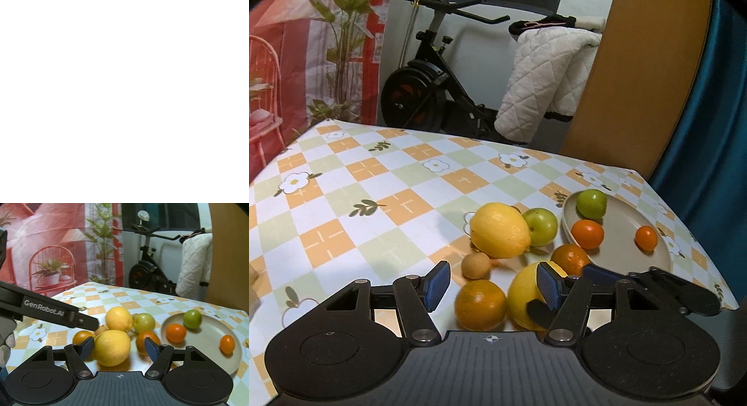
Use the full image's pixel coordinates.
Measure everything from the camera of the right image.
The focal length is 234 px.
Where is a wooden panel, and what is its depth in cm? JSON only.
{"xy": [632, 81], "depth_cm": 50.6}
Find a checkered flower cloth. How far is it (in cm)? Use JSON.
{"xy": [374, 194], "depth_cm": 28.2}
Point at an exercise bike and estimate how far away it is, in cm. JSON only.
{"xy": [427, 90], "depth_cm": 104.8}
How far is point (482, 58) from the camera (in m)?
1.154
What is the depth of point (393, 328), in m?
0.162
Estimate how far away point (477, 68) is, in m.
1.194
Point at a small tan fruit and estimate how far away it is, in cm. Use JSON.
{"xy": [476, 265], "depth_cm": 21.4}
